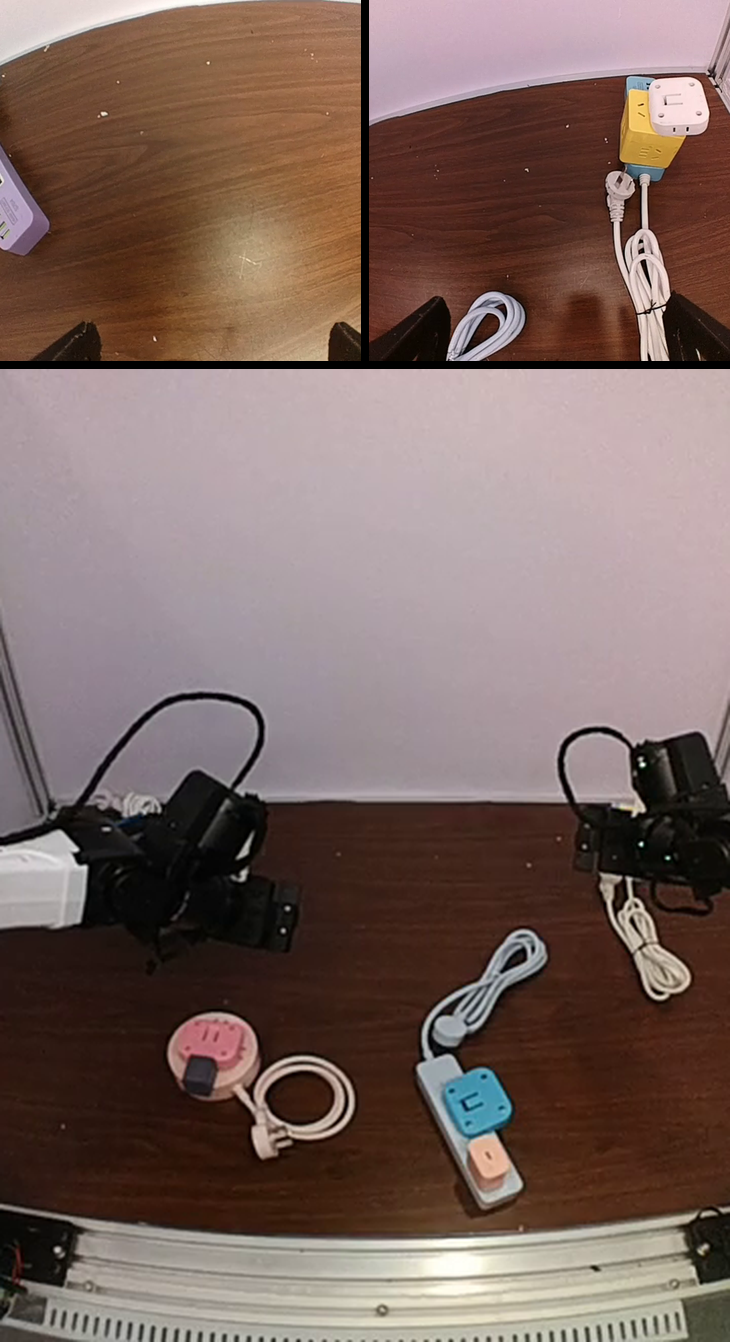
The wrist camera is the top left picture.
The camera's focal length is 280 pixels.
Depth-wise, along the approach, the purple strip seen at (11, 207) lies in front of the fingers by 13 cm.
Seen from the wrist camera, the purple strip seen at (11, 207) is offset from the fingertips by 19 cm left.
